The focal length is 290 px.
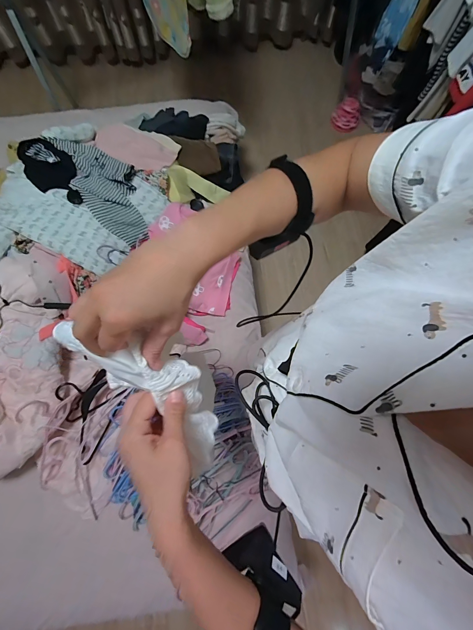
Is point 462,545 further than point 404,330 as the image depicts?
No

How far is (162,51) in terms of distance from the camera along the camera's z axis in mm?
1758

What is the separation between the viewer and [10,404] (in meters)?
0.769

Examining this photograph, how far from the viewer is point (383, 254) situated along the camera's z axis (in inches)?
10.88

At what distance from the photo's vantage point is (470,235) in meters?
0.207

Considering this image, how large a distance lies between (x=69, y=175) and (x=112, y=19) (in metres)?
1.476

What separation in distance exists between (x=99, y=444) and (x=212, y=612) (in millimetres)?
732

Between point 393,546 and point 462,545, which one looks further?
point 393,546

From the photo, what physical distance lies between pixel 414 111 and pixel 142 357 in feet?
4.828

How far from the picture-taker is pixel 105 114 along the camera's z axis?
1177 millimetres

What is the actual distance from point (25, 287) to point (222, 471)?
727mm

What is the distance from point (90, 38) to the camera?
1684 millimetres

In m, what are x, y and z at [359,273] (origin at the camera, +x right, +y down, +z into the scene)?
(0.135, -0.045, 0.315)

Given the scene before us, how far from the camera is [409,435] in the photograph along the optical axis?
0.171 m

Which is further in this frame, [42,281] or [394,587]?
[42,281]

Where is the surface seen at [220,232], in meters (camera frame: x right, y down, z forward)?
(-0.014, -0.074, 0.256)

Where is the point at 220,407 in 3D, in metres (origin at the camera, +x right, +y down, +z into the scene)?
(-0.049, 0.279, 0.869)

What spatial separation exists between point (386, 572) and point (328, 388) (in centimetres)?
12.7

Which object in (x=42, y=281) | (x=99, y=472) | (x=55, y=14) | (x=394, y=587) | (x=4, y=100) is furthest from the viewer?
(x=4, y=100)

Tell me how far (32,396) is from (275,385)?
68.9 cm

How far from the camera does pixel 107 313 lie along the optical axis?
240 mm

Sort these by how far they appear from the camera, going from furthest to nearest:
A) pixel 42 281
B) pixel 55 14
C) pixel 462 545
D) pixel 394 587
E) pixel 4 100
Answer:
pixel 4 100 > pixel 55 14 > pixel 42 281 > pixel 394 587 > pixel 462 545

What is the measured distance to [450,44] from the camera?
0.996 m
